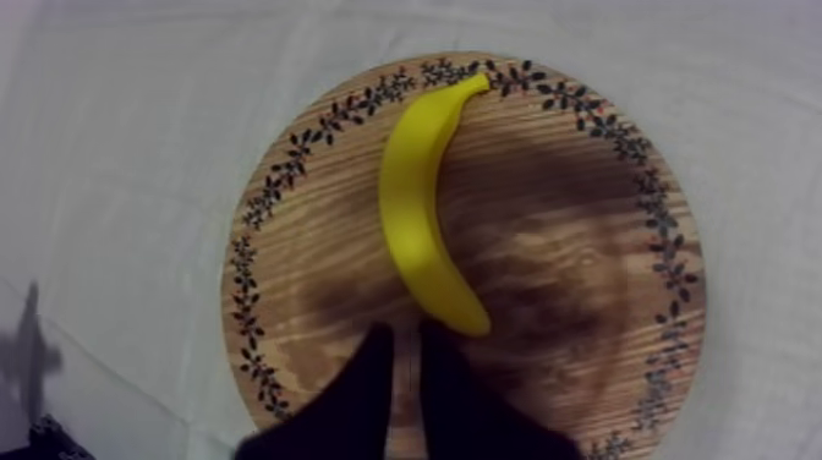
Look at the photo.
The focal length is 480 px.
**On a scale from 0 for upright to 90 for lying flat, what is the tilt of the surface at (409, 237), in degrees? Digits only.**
80

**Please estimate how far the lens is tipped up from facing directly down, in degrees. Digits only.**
16

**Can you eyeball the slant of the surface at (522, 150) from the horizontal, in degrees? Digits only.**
5

